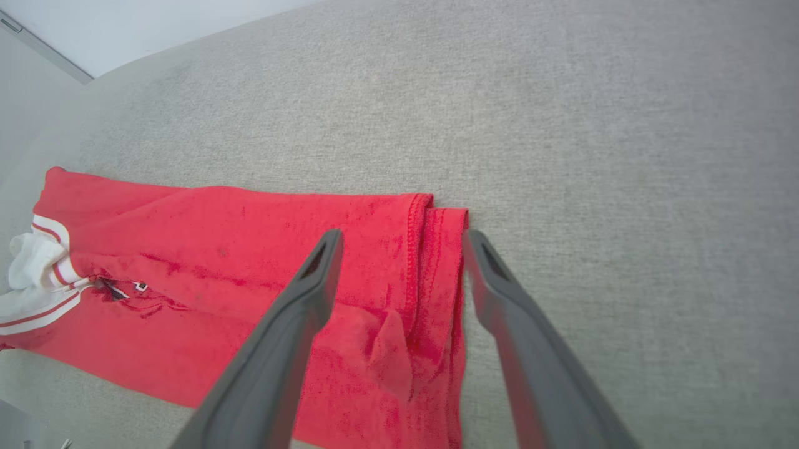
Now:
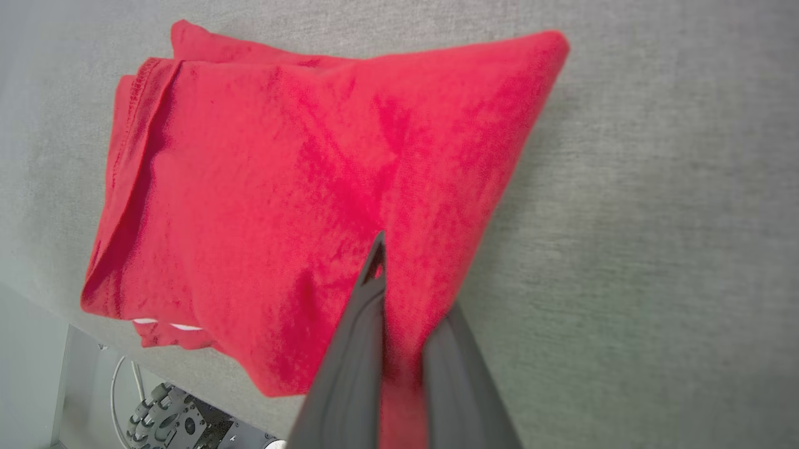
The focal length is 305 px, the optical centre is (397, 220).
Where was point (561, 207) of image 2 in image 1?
hidden
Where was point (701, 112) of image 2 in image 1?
[583, 225]
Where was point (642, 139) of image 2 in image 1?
[547, 241]
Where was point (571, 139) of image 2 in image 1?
[502, 240]
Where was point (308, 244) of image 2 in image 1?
hidden
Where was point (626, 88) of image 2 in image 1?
[534, 209]
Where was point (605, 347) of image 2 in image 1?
hidden
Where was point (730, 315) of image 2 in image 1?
[625, 368]
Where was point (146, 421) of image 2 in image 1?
out of view
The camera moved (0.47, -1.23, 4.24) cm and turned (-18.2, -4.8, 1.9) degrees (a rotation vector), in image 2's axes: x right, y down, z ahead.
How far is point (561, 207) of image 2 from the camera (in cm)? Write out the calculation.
In image 1: hidden, so can't triangulate
Depth by eye ≈ 11.5 cm
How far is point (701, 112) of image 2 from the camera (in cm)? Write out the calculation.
In image 1: (583, 225)
Lens distortion: too large to triangulate
Depth by eye ≈ 10.1 cm
